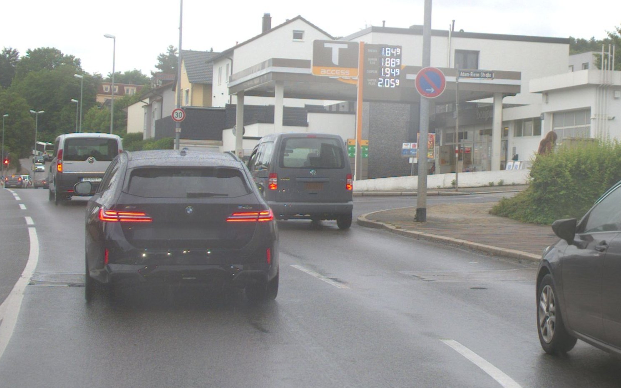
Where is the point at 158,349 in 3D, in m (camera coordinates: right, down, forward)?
(-1.14, 1.16, 10.75)

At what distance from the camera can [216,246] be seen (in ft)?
42.3

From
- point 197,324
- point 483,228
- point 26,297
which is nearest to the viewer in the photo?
point 197,324

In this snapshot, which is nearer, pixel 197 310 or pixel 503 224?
pixel 197 310

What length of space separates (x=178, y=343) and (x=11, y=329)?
5.98ft

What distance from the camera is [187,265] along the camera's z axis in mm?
12841

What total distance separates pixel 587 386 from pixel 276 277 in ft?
14.1

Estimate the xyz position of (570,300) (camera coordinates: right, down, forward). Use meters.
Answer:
(1.91, 0.78, 10.47)

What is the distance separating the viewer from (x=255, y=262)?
42.6ft

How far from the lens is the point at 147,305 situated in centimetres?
1308

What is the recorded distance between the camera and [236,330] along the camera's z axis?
13.0 meters

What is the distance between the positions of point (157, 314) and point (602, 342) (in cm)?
476

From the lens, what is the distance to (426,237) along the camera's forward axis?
2400 centimetres

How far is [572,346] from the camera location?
33.8 ft

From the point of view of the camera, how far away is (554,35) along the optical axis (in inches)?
2981

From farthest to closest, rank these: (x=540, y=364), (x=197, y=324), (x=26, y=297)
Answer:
(x=26, y=297), (x=197, y=324), (x=540, y=364)

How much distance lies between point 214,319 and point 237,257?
24.6 inches

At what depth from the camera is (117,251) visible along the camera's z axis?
12.8 meters

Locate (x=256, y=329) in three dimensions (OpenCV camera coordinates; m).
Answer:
(-0.48, 1.20, 12.74)

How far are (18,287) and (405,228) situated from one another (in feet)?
41.2

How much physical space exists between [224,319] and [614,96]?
3970 cm

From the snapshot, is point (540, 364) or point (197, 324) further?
point (197, 324)

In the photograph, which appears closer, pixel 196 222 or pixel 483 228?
pixel 196 222
